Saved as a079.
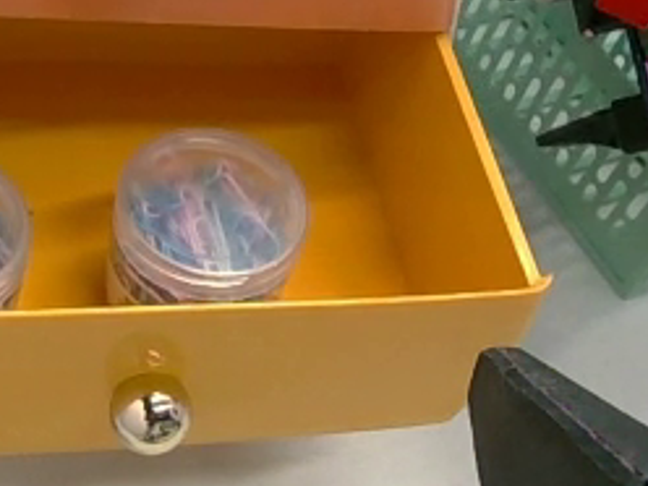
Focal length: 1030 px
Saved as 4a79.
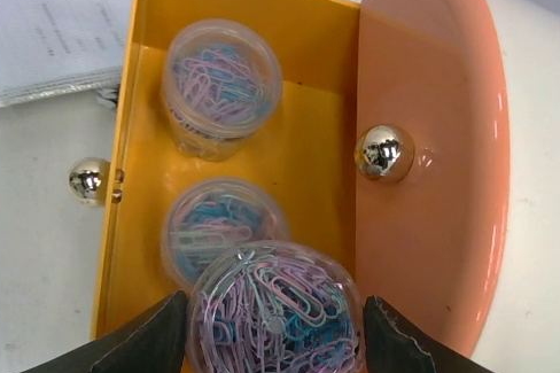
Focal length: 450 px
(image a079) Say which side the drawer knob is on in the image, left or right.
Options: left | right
left
